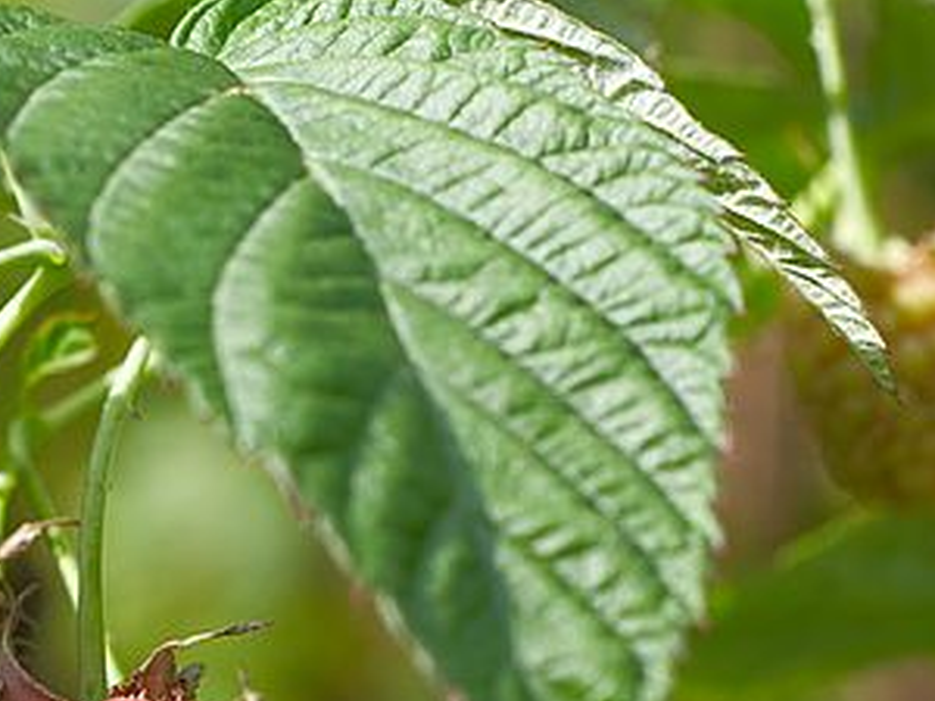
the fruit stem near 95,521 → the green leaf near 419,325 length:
3 cm
